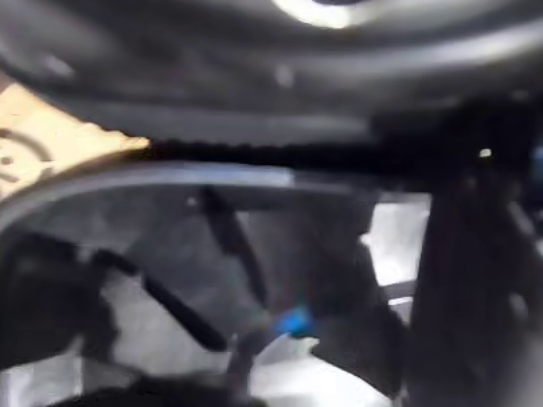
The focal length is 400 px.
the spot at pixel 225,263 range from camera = 11.5 centimeters.
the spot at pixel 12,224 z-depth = 8.1 centimeters.
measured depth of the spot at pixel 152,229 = 10.3 centimeters.
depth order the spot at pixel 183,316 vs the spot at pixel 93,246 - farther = The spot at pixel 183,316.
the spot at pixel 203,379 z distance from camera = 7.8 centimeters.
